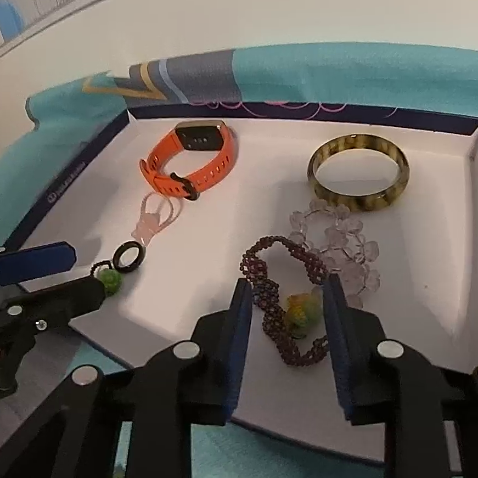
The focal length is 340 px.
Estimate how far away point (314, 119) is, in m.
0.224
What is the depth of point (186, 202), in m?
0.217
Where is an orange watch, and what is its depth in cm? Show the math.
Pixel: (205, 136)
Endpoints: (157, 191), (227, 126)
Size in pixels = √((227 − 157)² + (191 − 126)²) = 96 px
Physical size ≈ 6.6 cm
Depth = focal length × physical size / size in pixels = 340 × 6.6 / 96 = 23.4 cm
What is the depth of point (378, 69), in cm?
24.9
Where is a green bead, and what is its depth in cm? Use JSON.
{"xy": [111, 280], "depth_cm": 17.4}
